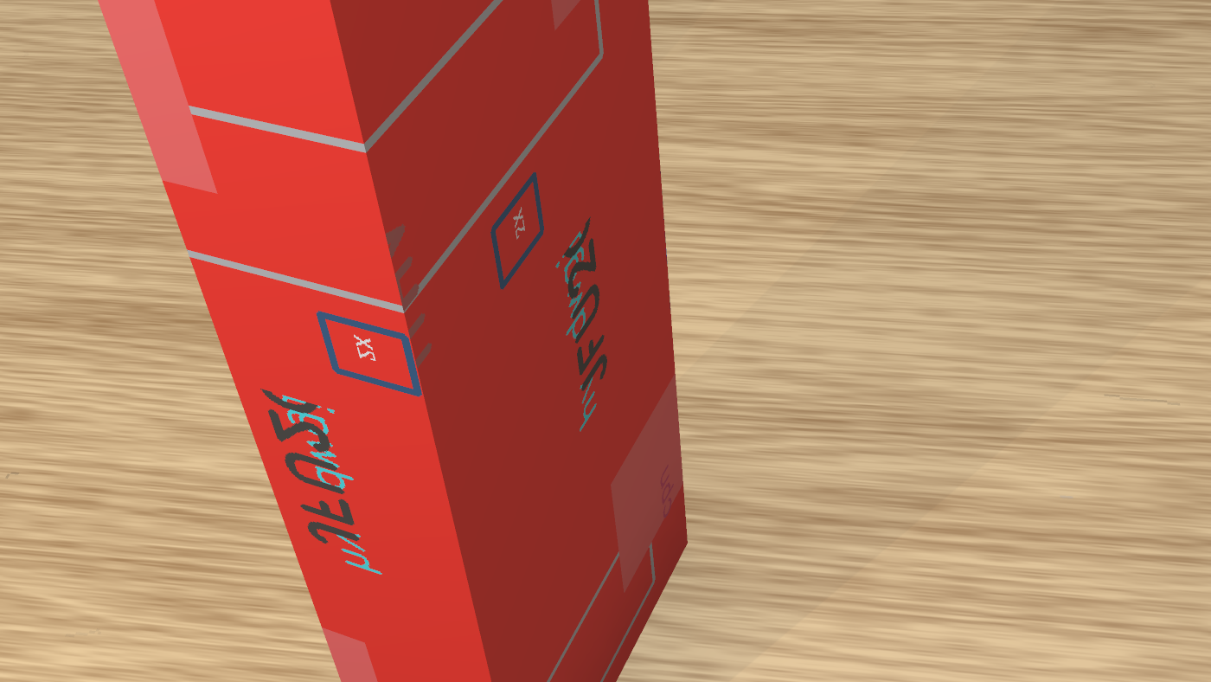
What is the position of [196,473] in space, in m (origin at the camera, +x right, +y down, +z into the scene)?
(-0.105, 0.034, 0.391)

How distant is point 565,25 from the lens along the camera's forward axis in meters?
0.23

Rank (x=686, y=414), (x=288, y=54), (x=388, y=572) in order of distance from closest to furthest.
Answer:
(x=288, y=54) < (x=388, y=572) < (x=686, y=414)

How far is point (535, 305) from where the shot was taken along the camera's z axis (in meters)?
0.24

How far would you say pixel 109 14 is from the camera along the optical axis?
0.19m

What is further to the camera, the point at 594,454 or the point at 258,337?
the point at 594,454

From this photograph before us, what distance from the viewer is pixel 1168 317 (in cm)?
40.2

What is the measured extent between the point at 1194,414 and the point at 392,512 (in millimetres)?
225

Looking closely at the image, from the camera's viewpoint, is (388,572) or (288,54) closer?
(288,54)

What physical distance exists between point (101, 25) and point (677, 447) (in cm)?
33.1

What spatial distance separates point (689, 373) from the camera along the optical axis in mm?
402

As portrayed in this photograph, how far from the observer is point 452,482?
233 millimetres

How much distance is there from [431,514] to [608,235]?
61mm

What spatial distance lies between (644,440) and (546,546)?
45 millimetres

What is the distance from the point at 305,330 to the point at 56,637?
17.7cm

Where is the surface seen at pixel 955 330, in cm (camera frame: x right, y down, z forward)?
(9.4, -0.3, 40.6)

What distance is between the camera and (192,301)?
440 millimetres

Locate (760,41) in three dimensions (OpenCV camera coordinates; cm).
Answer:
(5.3, -10.2, 51.4)

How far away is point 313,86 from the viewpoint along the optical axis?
0.602 ft

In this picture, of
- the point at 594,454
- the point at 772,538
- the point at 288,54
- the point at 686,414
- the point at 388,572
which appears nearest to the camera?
the point at 288,54

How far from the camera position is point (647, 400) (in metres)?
0.31

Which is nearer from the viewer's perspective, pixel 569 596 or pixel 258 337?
pixel 258 337

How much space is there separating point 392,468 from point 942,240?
24.2 cm
